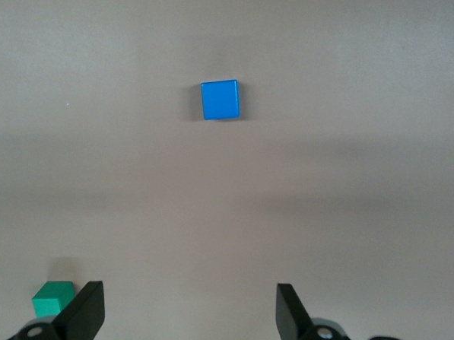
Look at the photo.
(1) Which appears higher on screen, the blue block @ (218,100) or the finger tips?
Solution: the blue block @ (218,100)
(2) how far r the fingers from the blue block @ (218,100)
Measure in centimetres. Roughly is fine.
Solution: 29
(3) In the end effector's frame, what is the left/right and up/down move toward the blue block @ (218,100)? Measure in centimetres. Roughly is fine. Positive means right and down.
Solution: [2, -14]
